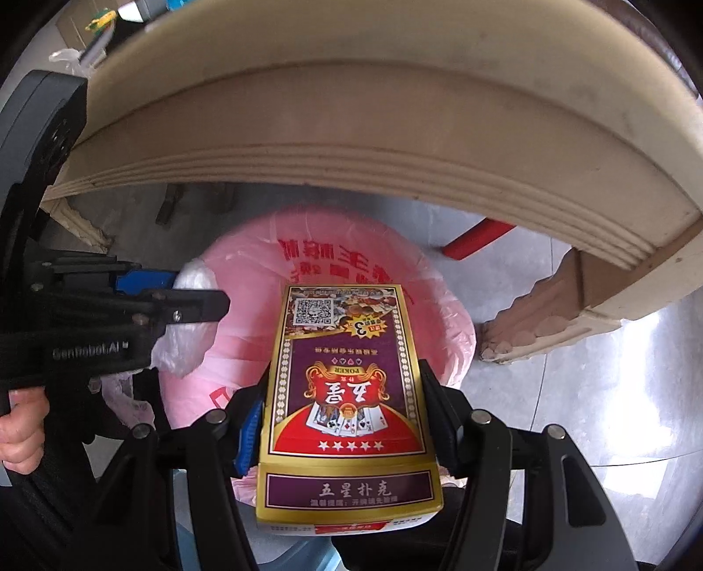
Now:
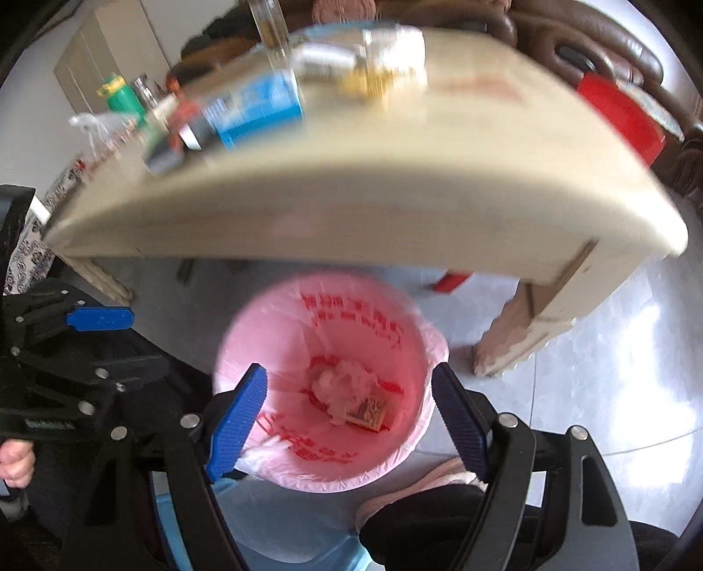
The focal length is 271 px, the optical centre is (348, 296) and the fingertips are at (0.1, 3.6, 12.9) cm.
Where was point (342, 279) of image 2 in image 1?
[335, 221]
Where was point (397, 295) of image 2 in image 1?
[409, 250]
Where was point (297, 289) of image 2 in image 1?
[274, 231]
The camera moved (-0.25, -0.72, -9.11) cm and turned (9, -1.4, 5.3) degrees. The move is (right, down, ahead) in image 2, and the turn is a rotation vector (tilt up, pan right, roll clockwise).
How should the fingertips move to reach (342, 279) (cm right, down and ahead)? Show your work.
Match in image 1: (335, 221)
Lens distortion: too large to triangulate
Depth ≈ 32.9 cm
Right of the camera = (x − centre x) × depth / focal length = (342 − 348) × 32.9 / 271 = -0.7 cm
Down from the camera = (y − centre y) × depth / focal length = (279 − 296) × 32.9 / 271 = -2.1 cm
Offset = (right, down, depth) − fingertips = (-0.7, -2.1, 32.9) − (0.1, 3.6, 12.9) = (-0.8, -5.7, 20.0) cm
Between the fingers? no
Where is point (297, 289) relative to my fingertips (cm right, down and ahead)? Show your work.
Match in image 1: (274, 231)
Lens distortion: too large to triangulate
Depth ≈ 34.5 cm
Right of the camera ≈ -6.6 cm
Down from the camera ≈ -1.0 cm
Offset = (right, down, depth) − fingertips = (-6.6, -1.0, 34.5) − (0.1, 3.6, 12.9) = (-6.7, -4.6, 21.6) cm
Between the fingers? no
